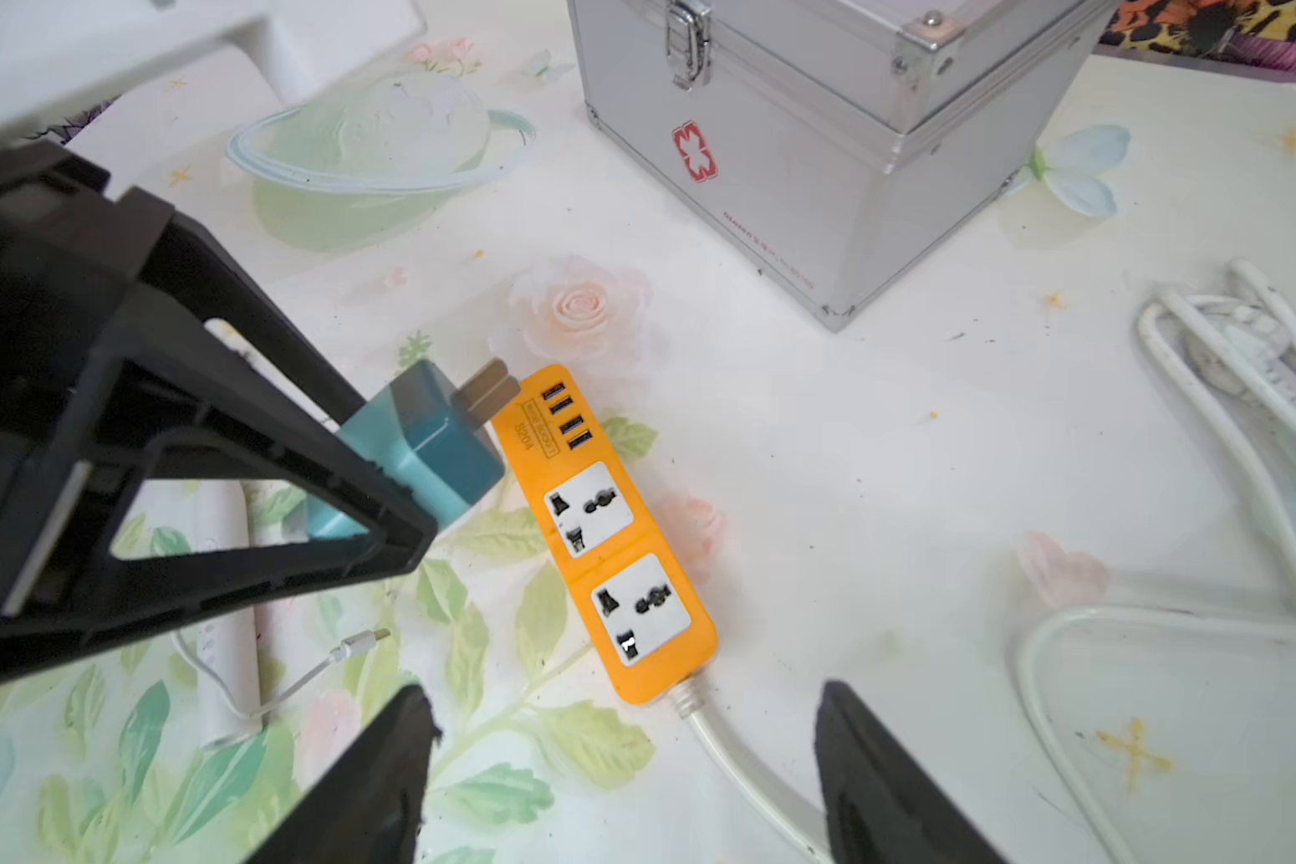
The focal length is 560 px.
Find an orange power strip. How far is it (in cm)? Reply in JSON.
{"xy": [638, 605], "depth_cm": 24.5}
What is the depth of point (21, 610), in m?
0.095
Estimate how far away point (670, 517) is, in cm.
29.2
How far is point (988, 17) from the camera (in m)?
0.202
